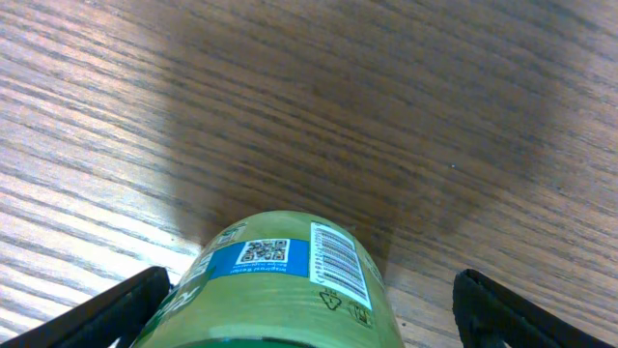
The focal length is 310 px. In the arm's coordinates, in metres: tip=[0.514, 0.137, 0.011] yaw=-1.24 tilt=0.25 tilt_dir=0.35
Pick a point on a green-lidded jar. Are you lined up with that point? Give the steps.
Green-lidded jar: at (280, 289)
Where the gripper would land: (309, 254)
Gap right in the image ≈ -0.005 m
Gap up in the image ≈ 0.016 m (measured in the arm's xy plane; from this camera angle, the point appears below the landing spot)
Image right, in the arm's axes = (cos(yaw), sin(yaw)) = (cos(-1.24), sin(-1.24)) = (0.325, -0.946)
Image up, in the arm's axes = (-sin(yaw), cos(yaw)) = (0.946, 0.325)
Move = gap right × image right + gap up × image up = -0.005 × (0.325, -0.946) + 0.016 × (0.946, 0.325) = (0.014, 0.010) m
Goal = tip + move = (0.514, 0.137) + (0.014, 0.010) = (0.528, 0.147) m
Distance to move = √(0.014² + 0.010²) = 0.017 m
Lined up (within 0.02 m)? 0.017 < 0.02, so yes
